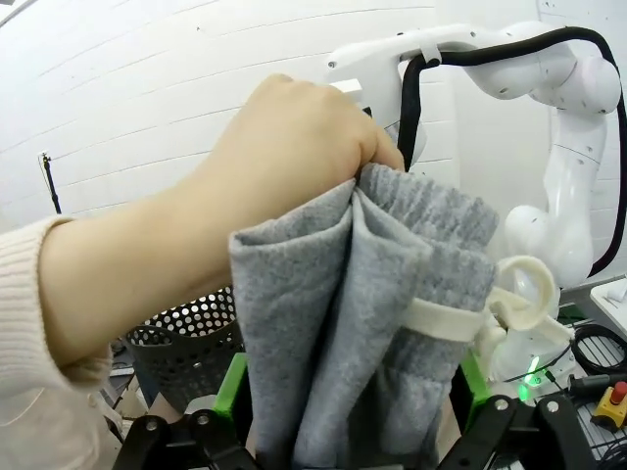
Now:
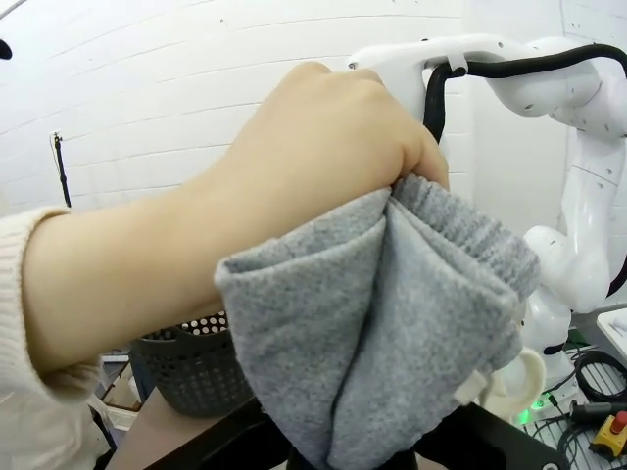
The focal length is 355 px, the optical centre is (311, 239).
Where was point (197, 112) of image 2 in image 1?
[181, 121]
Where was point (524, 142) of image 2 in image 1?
[506, 124]
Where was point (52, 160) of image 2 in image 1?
[42, 180]
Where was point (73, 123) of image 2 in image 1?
[61, 142]
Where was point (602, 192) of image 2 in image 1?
[582, 169]
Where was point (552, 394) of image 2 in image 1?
[548, 370]
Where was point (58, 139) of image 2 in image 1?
[46, 159]
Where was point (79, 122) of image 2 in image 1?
[66, 141]
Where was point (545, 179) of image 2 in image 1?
[530, 159]
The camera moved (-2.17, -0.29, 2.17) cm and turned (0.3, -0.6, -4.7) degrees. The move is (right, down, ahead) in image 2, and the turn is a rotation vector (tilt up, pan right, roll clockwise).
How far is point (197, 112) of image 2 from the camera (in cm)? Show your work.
In image 1: (181, 121)
Lens distortion: too large to triangulate
Depth ≈ 165.8 cm
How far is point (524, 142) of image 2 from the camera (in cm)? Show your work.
In image 1: (506, 124)
Lens distortion: too large to triangulate
Depth ≈ 147.1 cm
